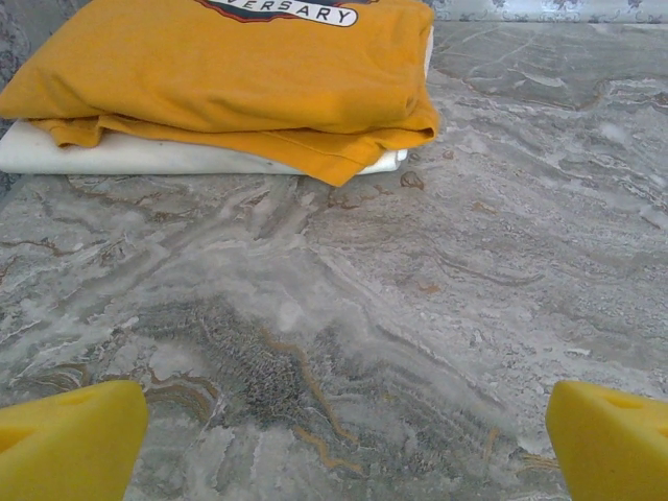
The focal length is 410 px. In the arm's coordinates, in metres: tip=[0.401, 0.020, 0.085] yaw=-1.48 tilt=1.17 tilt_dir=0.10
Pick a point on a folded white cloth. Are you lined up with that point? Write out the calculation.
Folded white cloth: pixel (125, 154)
Where the gripper would land if lowered straight down: (349, 475)
Gap right in the image ≈ -0.130 m
Gap up in the image ≈ 0.164 m
Image right, in the arm's axes = (cos(yaw), sin(yaw)) = (cos(-1.48), sin(-1.48)) = (0.091, -0.996)
Image up, in the arm's axes = (-sin(yaw), cos(yaw)) = (0.996, 0.091)
Move = gap right · image right + gap up · image up = -0.130 · (0.091, -0.996) + 0.164 · (0.996, 0.091) = (0.152, 0.144) m
Target = tip + move = (0.401, 0.020) + (0.152, 0.144) = (0.553, 0.164) m
Length of the move = √(0.152² + 0.144²) = 0.209 m
Lined up (within 0.02 m)? 0.209 ≥ 0.02, so no
